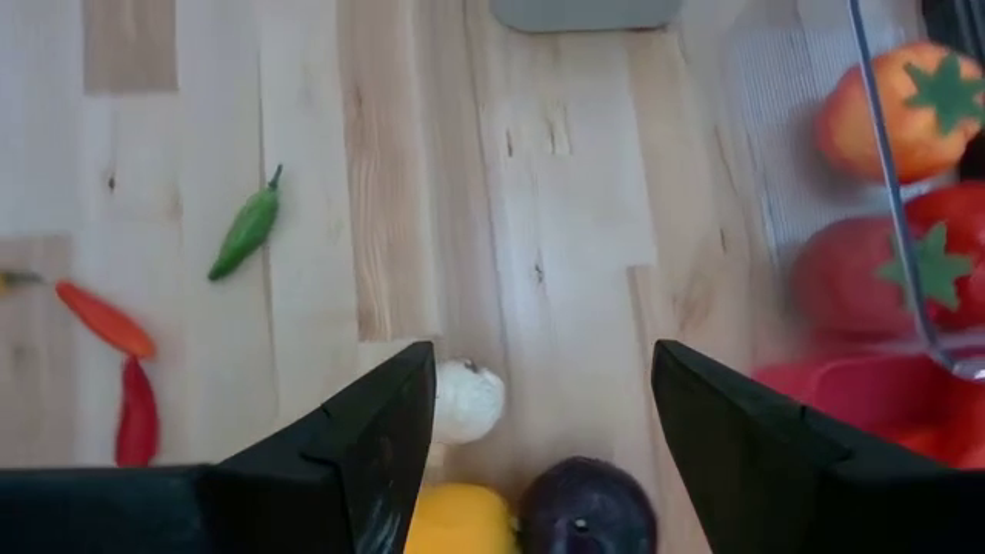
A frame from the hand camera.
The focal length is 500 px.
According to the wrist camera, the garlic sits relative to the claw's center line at 7.9 cm down.
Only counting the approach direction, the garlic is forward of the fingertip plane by 10.4 cm.
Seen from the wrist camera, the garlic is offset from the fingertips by 2.6 cm to the left.
